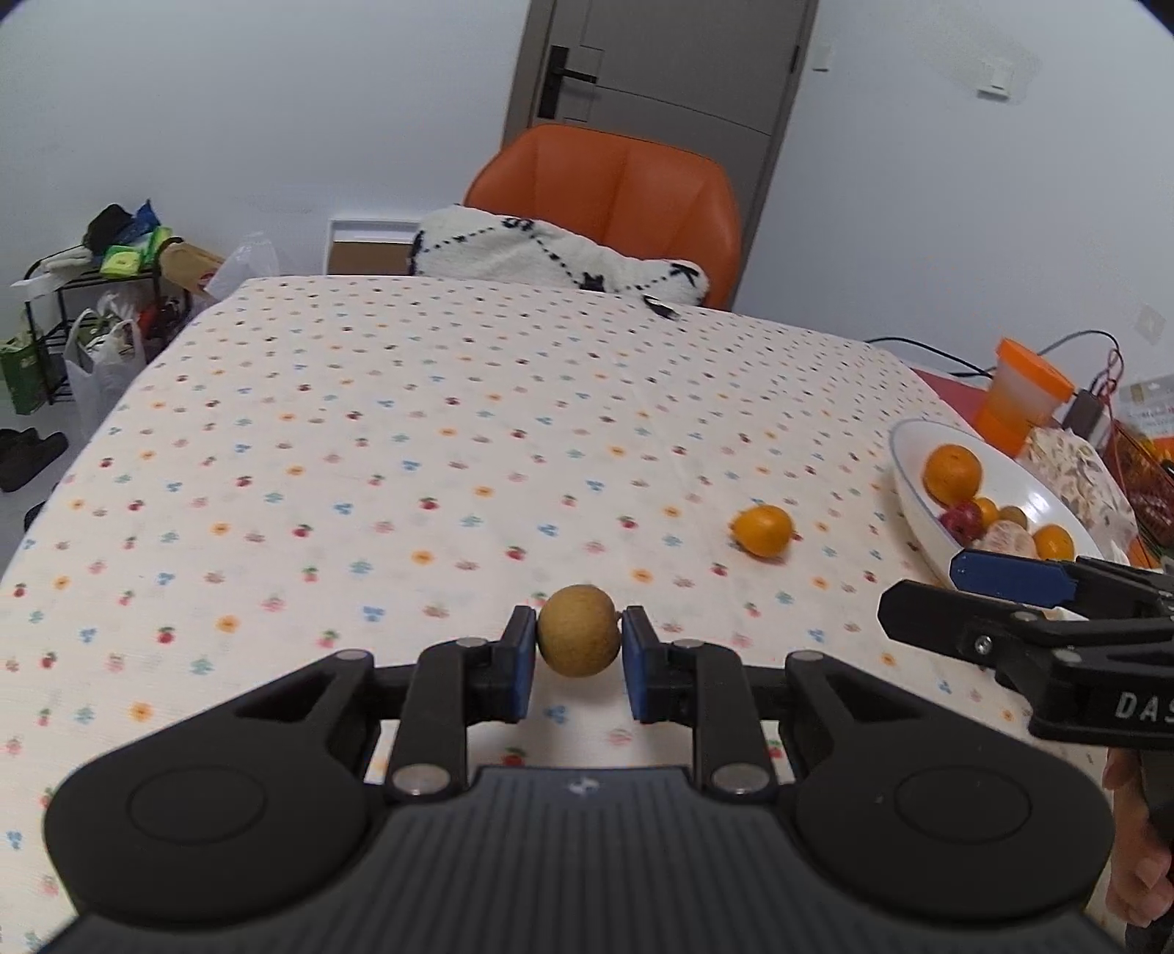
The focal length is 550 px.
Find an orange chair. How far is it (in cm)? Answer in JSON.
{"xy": [616, 197], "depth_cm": 87.1}
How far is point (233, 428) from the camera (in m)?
0.243
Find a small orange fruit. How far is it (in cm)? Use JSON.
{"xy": [763, 533], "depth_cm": 23.9}
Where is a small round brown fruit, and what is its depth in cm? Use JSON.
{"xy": [578, 641], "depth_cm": 14.5}
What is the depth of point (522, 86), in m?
1.254
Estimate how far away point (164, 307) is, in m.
1.242
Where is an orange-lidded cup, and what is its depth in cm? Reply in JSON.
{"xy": [1025, 392], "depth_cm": 40.9}
